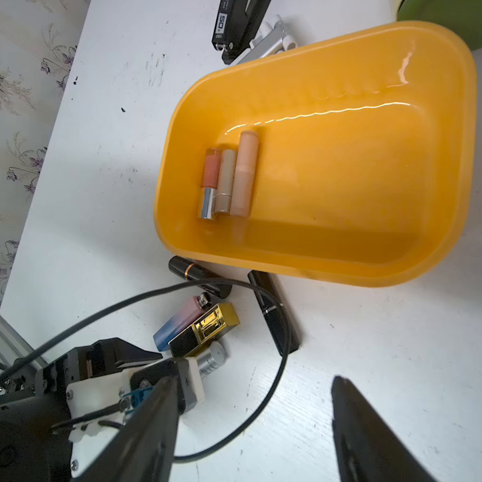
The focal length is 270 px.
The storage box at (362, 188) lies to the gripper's right.
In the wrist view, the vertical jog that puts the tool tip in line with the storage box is two centimetres up.
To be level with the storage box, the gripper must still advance sixteen centimetres.
